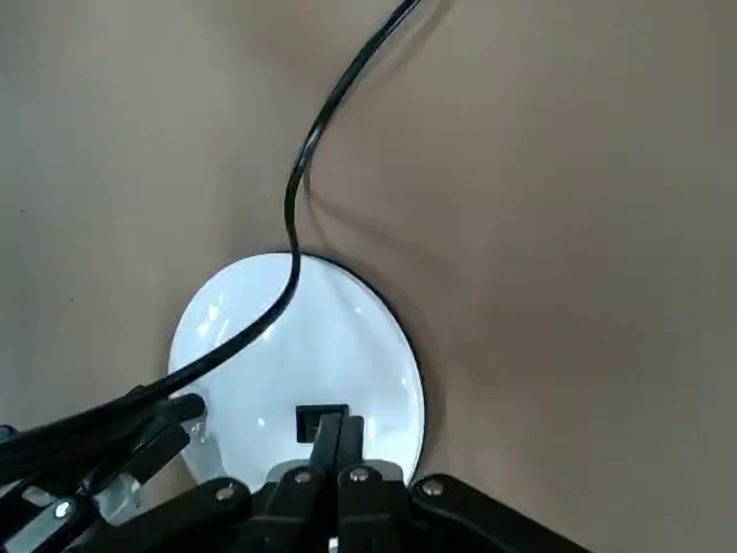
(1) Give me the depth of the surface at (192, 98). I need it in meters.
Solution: 0.245 m from the camera.
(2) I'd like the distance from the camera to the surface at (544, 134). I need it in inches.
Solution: 7.2 in or so.
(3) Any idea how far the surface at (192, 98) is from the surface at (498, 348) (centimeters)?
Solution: Somewhere around 20.8 cm.
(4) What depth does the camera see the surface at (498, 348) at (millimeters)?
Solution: 189 mm, roughly.
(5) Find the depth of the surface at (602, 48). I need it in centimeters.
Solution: Depth: 17.4 cm.
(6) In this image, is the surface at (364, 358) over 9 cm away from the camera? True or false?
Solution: true
